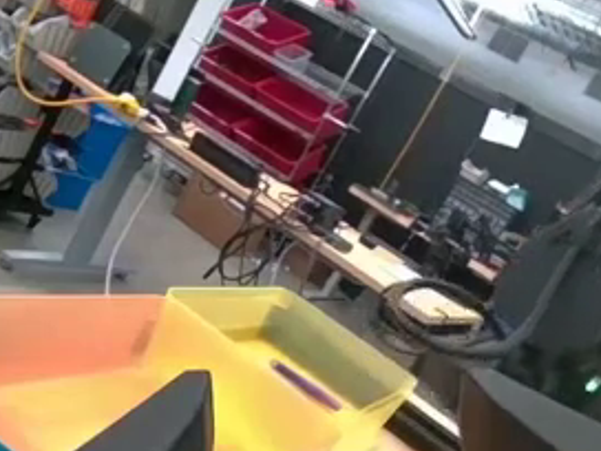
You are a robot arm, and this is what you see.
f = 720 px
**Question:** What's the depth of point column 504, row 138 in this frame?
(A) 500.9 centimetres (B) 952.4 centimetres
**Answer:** A

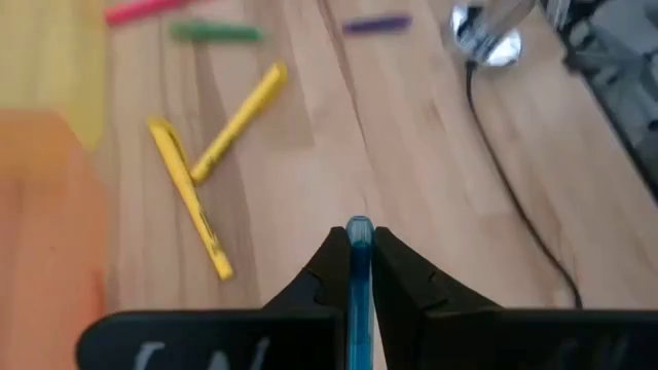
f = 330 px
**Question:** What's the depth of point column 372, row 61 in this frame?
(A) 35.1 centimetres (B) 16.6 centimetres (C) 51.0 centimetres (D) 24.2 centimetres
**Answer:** A

